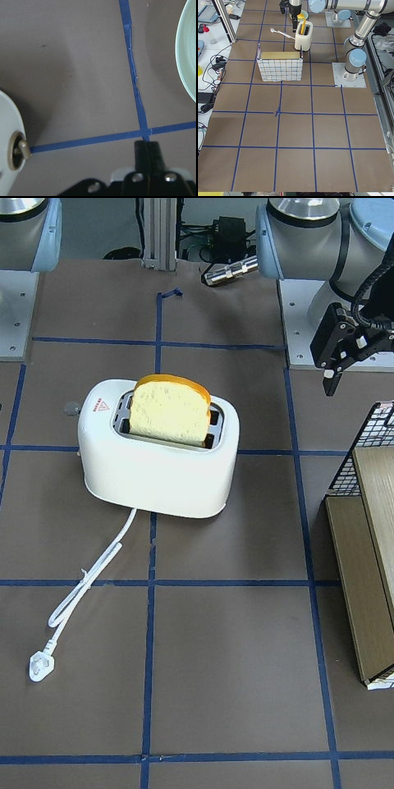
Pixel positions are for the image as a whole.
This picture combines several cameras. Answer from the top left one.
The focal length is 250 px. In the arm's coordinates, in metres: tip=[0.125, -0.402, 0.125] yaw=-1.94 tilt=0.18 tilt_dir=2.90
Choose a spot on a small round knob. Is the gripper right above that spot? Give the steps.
Small round knob: at (26, 149)
Where the gripper would land: (135, 83)
Error right in the picture: about -0.115 m
Error up in the picture: about -0.051 m
Picture right, in the arm's axes = (cos(yaw), sin(yaw)) = (cos(-1.94), sin(-1.94)) = (-0.361, -0.933)
Picture up, in the arm's axes = (-sin(yaw), cos(yaw)) = (0.933, -0.361)
Move = error right * picture right + error up * picture up = -0.115 * (-0.361, -0.933) + (-0.051) * (0.933, -0.361) = (-0.006, 0.126) m
Target = tip + move = (0.125, -0.402) + (-0.006, 0.126) = (0.119, -0.276) m
Length of the move = sqrt((-0.006)^2 + 0.126^2) = 0.126 m
Lined up (within 0.02 m)? 0.126 >= 0.02, so no
